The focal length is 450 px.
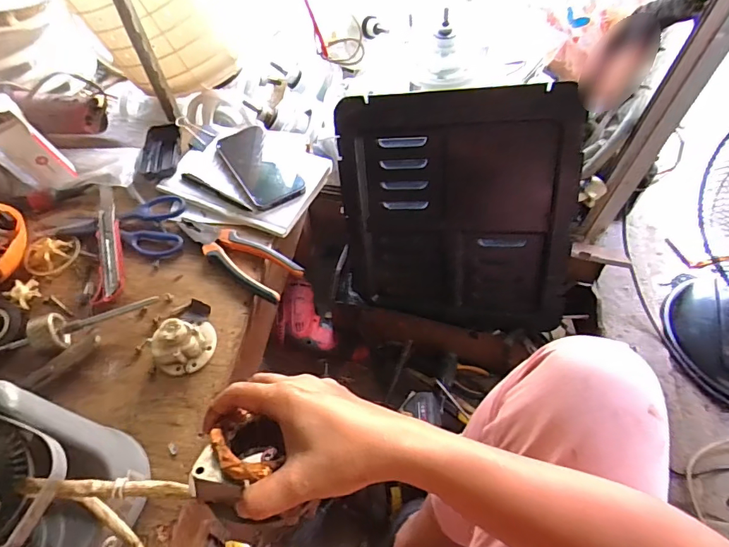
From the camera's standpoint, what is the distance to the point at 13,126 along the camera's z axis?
23.05 inches

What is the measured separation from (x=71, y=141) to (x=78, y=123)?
7.0 centimetres

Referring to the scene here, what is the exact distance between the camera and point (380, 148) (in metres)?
0.674

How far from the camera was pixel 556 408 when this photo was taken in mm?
372

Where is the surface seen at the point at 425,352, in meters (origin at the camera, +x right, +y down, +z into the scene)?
(0.110, 0.141, 0.814)

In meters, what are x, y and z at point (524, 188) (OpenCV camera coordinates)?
(0.228, -0.121, 0.647)

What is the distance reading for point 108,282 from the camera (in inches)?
22.40

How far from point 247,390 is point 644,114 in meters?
0.600

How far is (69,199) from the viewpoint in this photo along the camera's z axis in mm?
660

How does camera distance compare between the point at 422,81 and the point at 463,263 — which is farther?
the point at 422,81

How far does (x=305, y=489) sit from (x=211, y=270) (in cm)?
37.5

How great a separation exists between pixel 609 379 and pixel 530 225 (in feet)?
1.142

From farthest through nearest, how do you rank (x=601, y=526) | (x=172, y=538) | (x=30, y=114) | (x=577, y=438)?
(x=30, y=114)
(x=172, y=538)
(x=577, y=438)
(x=601, y=526)

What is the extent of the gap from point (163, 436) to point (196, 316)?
0.141 metres

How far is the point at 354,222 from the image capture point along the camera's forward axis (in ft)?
2.424

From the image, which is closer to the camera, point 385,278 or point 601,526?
point 601,526

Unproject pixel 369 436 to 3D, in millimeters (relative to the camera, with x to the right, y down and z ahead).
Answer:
(3, 102, 284)

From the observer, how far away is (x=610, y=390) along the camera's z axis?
362 millimetres

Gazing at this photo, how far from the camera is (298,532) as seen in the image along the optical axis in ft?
2.212

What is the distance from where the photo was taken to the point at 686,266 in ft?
3.161

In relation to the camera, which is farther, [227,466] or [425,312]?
[425,312]

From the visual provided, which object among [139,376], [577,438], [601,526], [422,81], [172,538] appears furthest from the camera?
[422,81]

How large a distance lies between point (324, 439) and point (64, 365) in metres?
0.380
